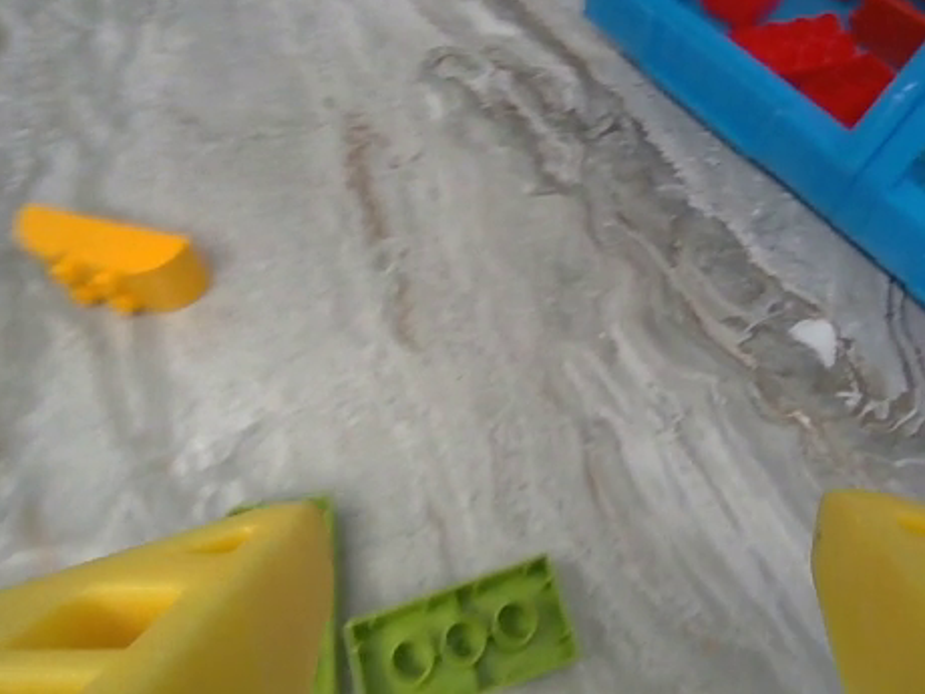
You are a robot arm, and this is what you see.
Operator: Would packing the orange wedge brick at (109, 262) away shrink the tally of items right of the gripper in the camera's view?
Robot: no
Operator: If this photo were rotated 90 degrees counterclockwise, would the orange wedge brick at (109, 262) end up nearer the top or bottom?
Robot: bottom
